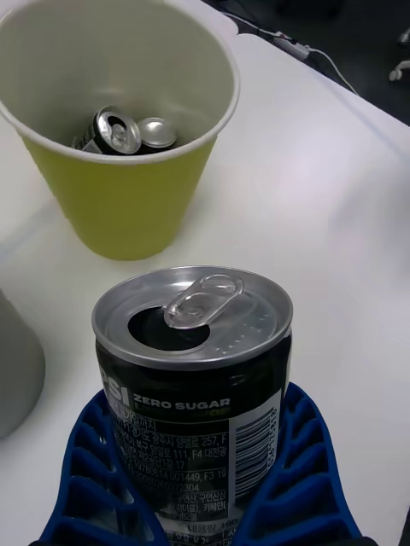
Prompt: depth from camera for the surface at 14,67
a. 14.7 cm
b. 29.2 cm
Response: b. 29.2 cm

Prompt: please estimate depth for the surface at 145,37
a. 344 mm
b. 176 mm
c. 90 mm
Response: a. 344 mm

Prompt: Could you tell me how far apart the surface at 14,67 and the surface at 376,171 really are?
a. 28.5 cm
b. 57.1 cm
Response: b. 57.1 cm

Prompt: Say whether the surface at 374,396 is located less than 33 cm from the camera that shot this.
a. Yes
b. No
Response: b. No

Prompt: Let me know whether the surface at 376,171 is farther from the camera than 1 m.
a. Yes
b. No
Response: b. No

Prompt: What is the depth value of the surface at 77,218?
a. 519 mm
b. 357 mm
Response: b. 357 mm

